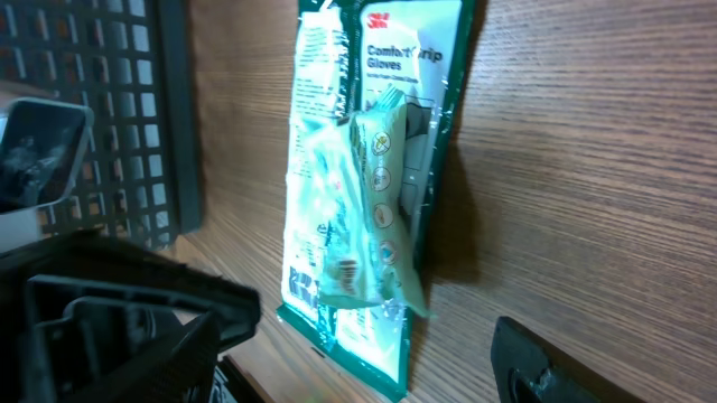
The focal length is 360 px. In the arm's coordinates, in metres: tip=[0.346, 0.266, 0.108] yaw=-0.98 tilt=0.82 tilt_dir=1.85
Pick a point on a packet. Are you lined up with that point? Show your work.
Packet: pixel (376, 45)
Spot straight below the gripper: (529, 240)
Offset right in the picture ≈ -0.087 m
Offset up in the picture ≈ 0.099 m
Picture right, in the arm's axes = (cos(yaw), sin(yaw)) = (cos(-0.98), sin(-0.98)) = (0.557, -0.830)
Picture up, in the arm's axes = (-sin(yaw), cos(yaw)) = (0.830, 0.557)
Move = offset right × picture right + offset up × picture up = -0.087 × (0.557, -0.830) + 0.099 × (0.830, 0.557) = (0.034, 0.127) m
Target = tip + move = (0.346, 0.266) + (0.034, 0.127) = (0.380, 0.393) m
Length of the move = √(0.034² + 0.127²) = 0.131 m
Lined up (within 0.02 m)? 0.131 ≥ 0.02, so no
